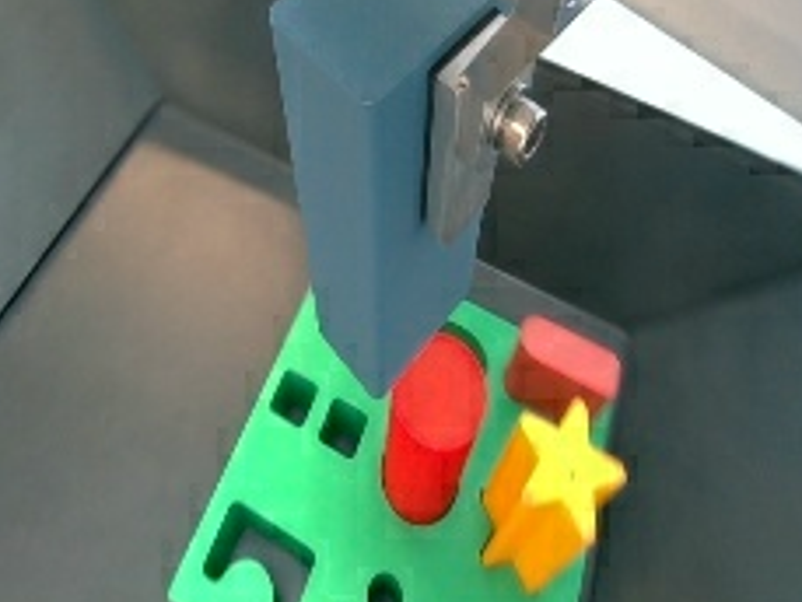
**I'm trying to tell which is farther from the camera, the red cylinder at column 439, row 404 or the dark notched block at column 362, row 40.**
The red cylinder.

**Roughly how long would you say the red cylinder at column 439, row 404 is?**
10.2 cm.

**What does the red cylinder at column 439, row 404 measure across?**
4.3 cm.

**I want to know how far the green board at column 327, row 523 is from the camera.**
35.0 cm.

